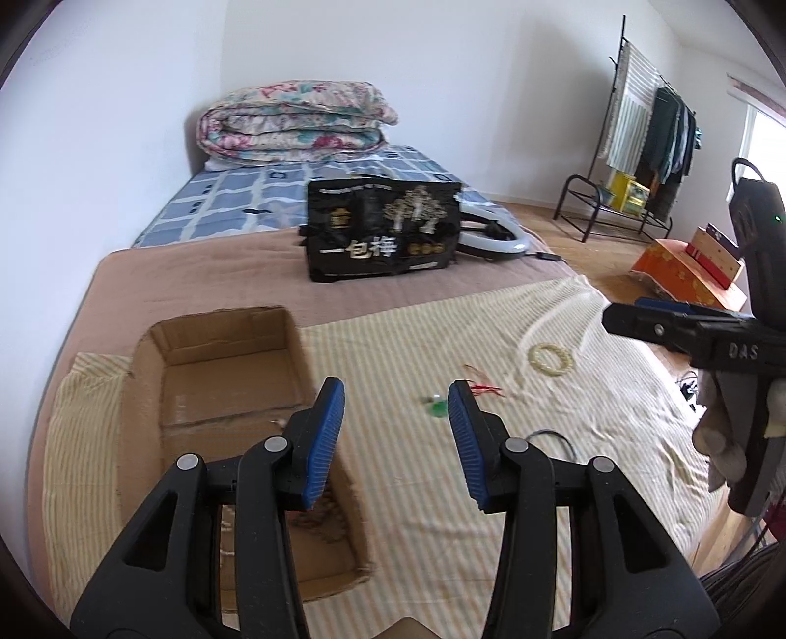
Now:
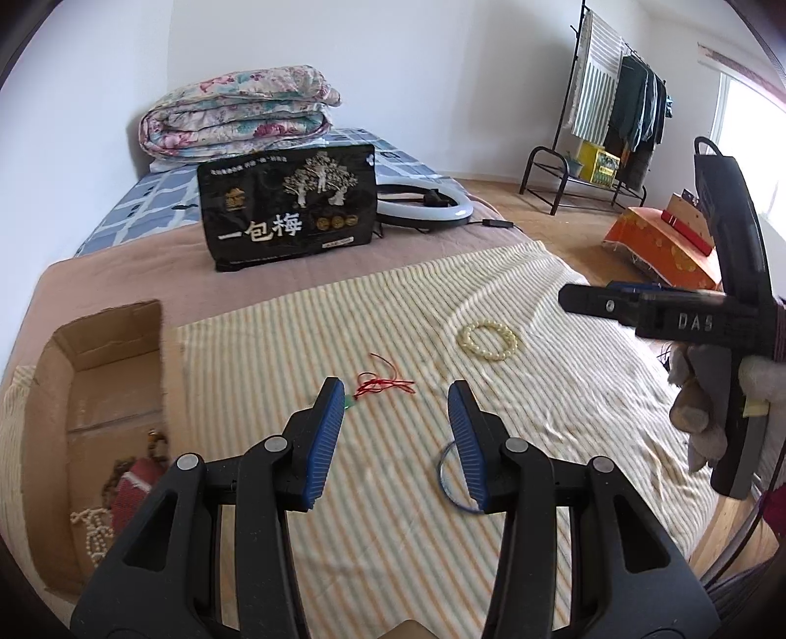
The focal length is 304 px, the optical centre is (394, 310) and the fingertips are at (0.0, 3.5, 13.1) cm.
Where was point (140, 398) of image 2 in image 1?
[255, 396]
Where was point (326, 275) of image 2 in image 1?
[417, 295]
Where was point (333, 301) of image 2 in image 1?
[429, 319]
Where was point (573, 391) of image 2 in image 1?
[610, 402]
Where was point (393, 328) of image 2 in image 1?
[480, 345]
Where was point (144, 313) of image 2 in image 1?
[265, 317]
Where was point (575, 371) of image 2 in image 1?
[612, 387]
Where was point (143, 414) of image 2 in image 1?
[261, 411]
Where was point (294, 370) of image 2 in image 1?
[406, 376]
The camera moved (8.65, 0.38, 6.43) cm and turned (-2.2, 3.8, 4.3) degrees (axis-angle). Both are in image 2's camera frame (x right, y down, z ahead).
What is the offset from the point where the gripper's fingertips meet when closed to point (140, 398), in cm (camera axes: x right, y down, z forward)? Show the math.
Match in image 1: (255, 396)
Lens distortion: too large to triangulate
Depth ≈ 19.6 cm
Right of the camera ≈ -23.2 cm
Down from the camera ≈ 8.1 cm
From the fingertips = (right, down, depth) - fingertips = (-23.2, 8.1, 19.6) - (0.0, 3.5, 13.1) = (-23.2, 4.6, 6.5) cm
Would closing now pinch that exact spot? no
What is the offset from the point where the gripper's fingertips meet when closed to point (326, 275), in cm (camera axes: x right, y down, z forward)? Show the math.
Match in image 1: (417, 295)
Lens distortion: small
Corrected for the turn = (417, 295) rotated by (2.2, -3.8, -4.3) degrees = (395, 282)
Parallax in x = 395 - 326 = 69 px
Pixels from centre = 395 - 394 = 1 px
Depth = (focal length · move right - pixels from centre · move ahead) / parallax = (304 · 8.65 - 1 · 6.43) / 69 = (2629.6 - 6.43) / 69 = 2623.17 / 69 = 38.0 cm
Right of the camera = (x - centre x) · depth / focal length = (326 - 394) · 38.0 / 304 = -8.5 cm
Down from the camera = (y - centre y) · depth / focal length = (275 - 310) · 38.0 / 304 = -4.4 cm
From the fingertips = (right, down, depth) - fingertips = (-8.5, -4.4, 38.0) - (0.0, 3.5, 13.1) = (-8.5, -7.9, 24.9) cm
Would closing now pinch that exact spot? no
